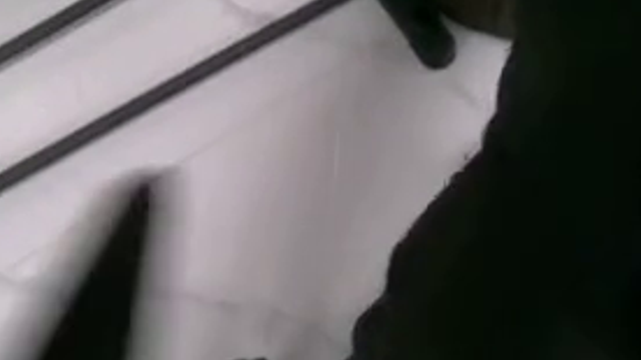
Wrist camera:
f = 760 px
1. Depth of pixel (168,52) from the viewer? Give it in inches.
35.4 in
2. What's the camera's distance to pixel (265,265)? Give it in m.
0.801 m
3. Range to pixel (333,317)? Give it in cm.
78.3 cm
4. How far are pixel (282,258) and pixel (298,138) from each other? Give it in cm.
14.2 cm
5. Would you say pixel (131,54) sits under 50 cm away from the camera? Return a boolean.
False
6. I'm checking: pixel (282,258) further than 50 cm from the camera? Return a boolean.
True
